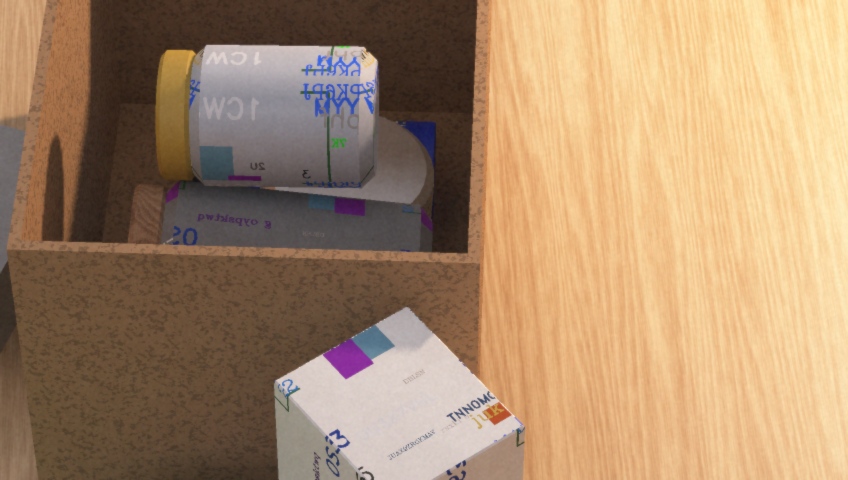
**Looking at this photo, what's the depth of the spot at column 618, row 49, in feet? No need to be exact. Answer in a sentence.**
Its depth is about 6 feet.

**How far off is the jar at column 268, row 116 from whoever took this picture, in feet? No need to be exact. Tell me briefly.**
Maybe 5 feet.

**what is distance of the spot at column 605, row 94 to the camera
Report lengths in feet. No need to be exact. Tell me briefly.**
6 feet, roughly.

